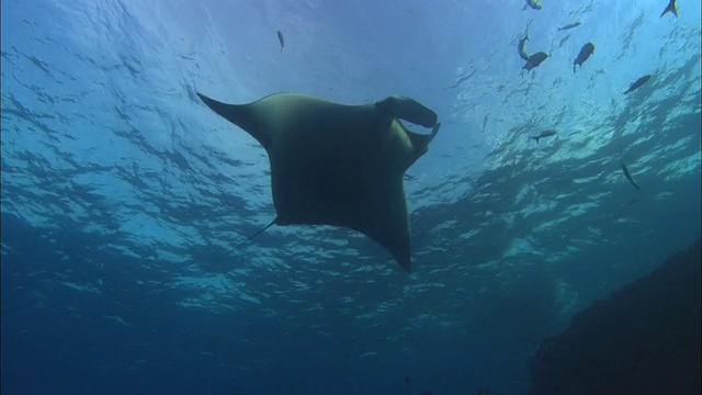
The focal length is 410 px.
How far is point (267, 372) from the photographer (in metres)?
37.0

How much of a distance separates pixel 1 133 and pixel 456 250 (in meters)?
18.1

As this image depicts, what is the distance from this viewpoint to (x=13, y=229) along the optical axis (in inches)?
727

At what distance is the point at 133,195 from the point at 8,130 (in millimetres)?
4150

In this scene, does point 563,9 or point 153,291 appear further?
point 153,291

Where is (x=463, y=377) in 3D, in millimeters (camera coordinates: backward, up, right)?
(-44156, -19385, 12079)

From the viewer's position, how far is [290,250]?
18.2 metres

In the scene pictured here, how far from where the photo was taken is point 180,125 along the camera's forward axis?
12.4 m

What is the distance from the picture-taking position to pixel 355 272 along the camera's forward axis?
20.4 meters

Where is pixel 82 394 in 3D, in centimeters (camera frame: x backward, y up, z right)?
(-4328, -2073, -2824)

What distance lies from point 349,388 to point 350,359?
1264cm

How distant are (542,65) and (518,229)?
9413 millimetres

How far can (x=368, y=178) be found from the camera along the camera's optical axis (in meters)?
6.36

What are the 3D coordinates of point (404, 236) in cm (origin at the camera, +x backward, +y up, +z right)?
(-683, -65, 88)

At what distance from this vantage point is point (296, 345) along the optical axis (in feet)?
99.9

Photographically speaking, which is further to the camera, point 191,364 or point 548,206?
point 191,364

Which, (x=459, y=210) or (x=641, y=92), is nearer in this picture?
(x=641, y=92)

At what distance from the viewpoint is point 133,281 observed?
22.4m

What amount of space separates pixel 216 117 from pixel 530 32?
8834 millimetres

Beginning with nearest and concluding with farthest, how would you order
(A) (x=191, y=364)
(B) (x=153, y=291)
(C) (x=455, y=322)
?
(B) (x=153, y=291) → (C) (x=455, y=322) → (A) (x=191, y=364)

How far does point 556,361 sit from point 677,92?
9.81 meters

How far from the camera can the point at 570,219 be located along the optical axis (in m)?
19.0

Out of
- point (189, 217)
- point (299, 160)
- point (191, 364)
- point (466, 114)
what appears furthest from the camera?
point (191, 364)
